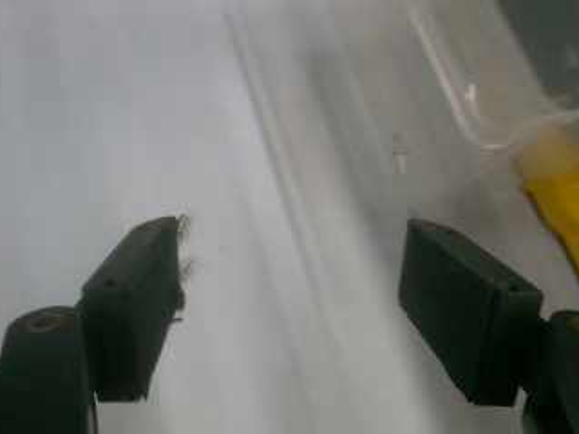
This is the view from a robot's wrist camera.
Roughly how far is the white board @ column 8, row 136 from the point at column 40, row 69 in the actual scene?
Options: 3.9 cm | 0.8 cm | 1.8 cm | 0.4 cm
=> 3.9 cm
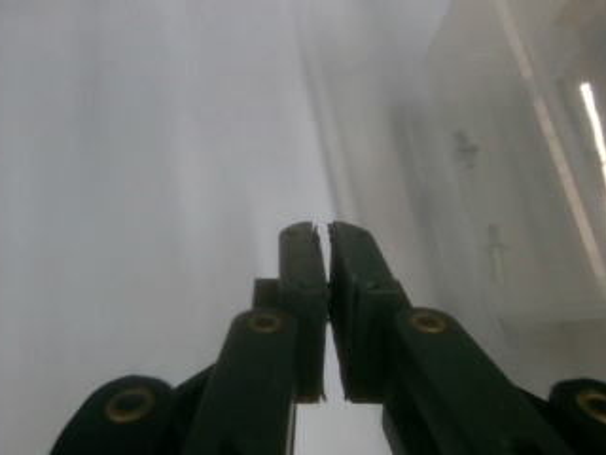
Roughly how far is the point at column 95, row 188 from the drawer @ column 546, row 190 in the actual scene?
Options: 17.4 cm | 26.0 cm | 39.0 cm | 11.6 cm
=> 17.4 cm
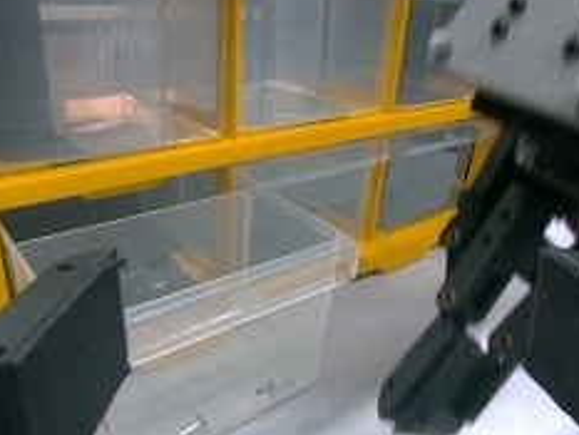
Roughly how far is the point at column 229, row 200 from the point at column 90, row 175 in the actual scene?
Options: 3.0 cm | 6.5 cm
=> 6.5 cm
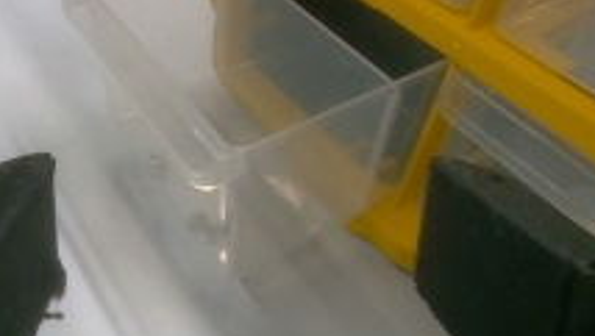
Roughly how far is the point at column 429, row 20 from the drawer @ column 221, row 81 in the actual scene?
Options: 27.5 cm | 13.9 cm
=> 13.9 cm
